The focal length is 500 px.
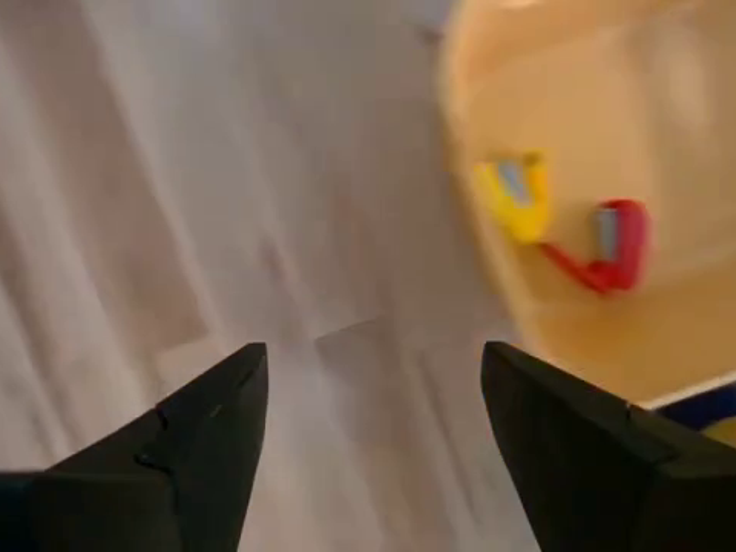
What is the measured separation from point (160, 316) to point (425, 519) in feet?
0.541

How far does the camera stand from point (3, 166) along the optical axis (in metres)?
0.223

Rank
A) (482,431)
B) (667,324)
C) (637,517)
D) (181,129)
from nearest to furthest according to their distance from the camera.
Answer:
1. (637,517)
2. (667,324)
3. (181,129)
4. (482,431)

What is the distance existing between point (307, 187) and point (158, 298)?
0.089 m

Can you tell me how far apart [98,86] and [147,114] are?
0.026 m

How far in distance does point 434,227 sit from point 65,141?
17.9 centimetres

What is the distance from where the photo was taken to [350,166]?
23.1cm

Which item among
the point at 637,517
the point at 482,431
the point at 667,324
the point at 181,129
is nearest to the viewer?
the point at 637,517

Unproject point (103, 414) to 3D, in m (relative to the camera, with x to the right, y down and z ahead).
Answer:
(-0.132, 0.069, 0.237)

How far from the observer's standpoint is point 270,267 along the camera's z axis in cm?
23.4

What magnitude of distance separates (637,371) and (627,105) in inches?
4.91

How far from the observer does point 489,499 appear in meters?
0.250

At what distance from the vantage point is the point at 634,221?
228mm

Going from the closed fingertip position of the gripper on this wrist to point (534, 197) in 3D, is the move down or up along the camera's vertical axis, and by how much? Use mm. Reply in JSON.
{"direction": "up", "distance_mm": 53}

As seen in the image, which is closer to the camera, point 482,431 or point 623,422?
point 623,422

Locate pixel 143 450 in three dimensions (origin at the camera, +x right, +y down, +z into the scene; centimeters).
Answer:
(-2.8, 2.2, 6.0)

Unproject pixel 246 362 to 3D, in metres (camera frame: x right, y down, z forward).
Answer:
(-0.023, 0.016, 0.092)

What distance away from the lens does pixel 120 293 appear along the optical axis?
23.2 centimetres

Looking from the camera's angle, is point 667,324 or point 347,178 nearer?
point 667,324

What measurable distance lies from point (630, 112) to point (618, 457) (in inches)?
8.22

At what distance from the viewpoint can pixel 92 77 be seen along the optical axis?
8.72 inches

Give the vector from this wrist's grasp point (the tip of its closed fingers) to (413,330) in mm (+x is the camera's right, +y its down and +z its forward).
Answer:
(18, 8, 130)

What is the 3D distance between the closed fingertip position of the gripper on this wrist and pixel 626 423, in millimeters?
51

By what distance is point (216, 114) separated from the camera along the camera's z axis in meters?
0.226

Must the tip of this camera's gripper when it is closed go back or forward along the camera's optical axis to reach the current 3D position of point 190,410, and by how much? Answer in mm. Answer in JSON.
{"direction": "back", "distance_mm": 38}

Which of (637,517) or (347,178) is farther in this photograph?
(347,178)

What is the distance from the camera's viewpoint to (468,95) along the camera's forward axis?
221 millimetres
